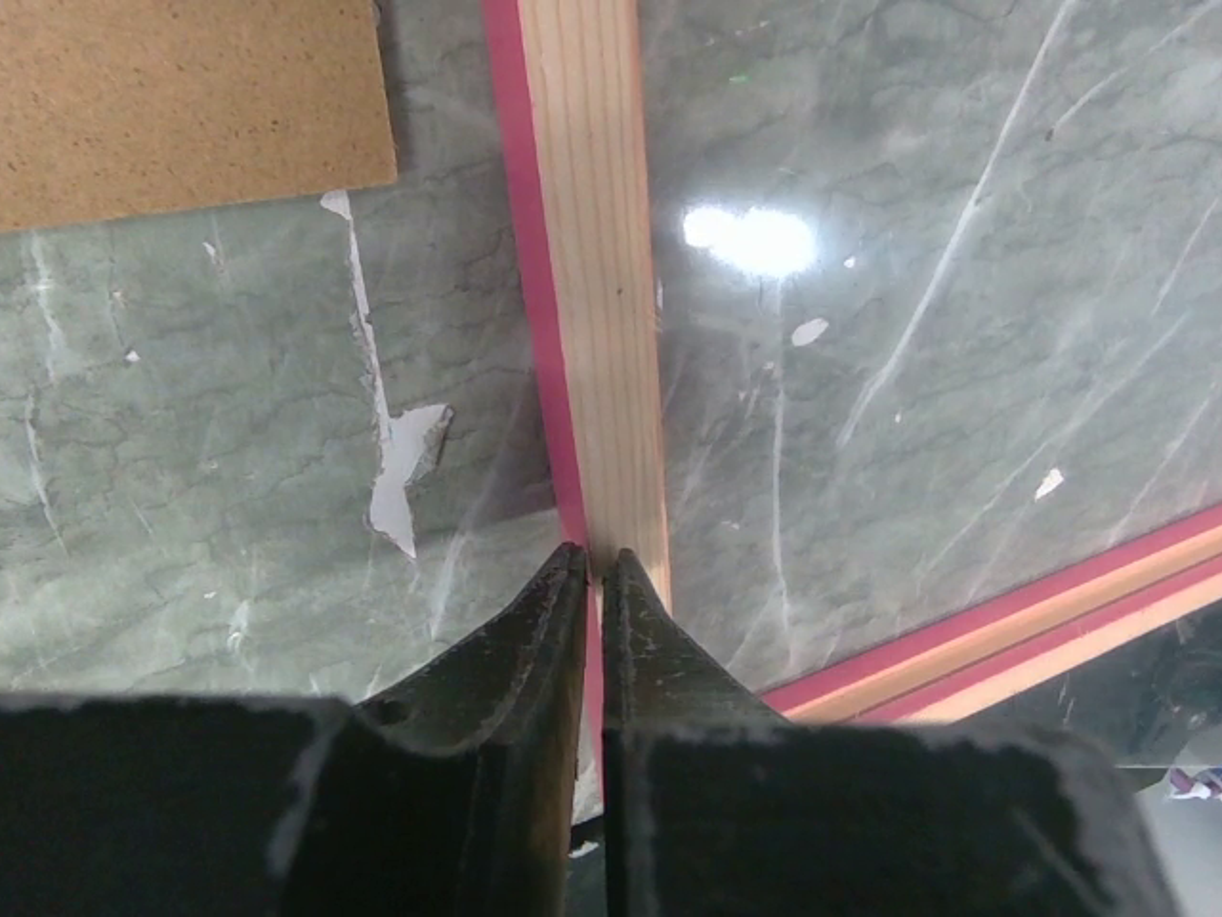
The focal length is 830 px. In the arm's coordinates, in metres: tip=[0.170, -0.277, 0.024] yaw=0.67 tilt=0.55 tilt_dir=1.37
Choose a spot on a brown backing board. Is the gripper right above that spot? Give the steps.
Brown backing board: pixel (25, 113)
Spot straight below the gripper: (557, 507)
Offset right in the image ~ -0.066 m
Offset up in the image ~ 0.076 m
Image right, in the arm's axes = (cos(yaw), sin(yaw)) = (cos(0.67), sin(0.67)) = (0.784, 0.621)
Image up, in the arm's axes = (-sin(yaw), cos(yaw)) = (-0.621, 0.784)
Move = offset right * image right + offset up * image up = -0.066 * (0.784, 0.621) + 0.076 * (-0.621, 0.784) = (-0.099, 0.019) m
New position = tip + move = (0.170, -0.277) + (-0.099, 0.019) = (0.071, -0.258) m
Length of the move = sqrt((-0.099)**2 + 0.019**2) = 0.101 m
Lined up (within 0.02 m)? 0.101 >= 0.02, so no
